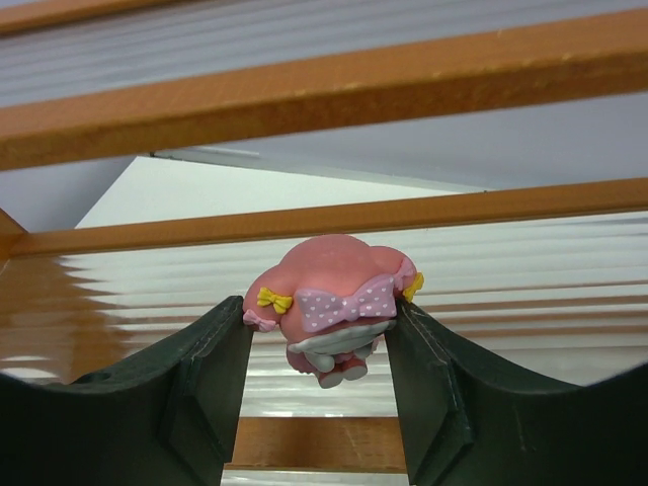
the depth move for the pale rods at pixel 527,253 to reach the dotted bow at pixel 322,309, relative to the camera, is closer
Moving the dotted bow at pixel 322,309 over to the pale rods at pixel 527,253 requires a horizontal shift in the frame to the right.
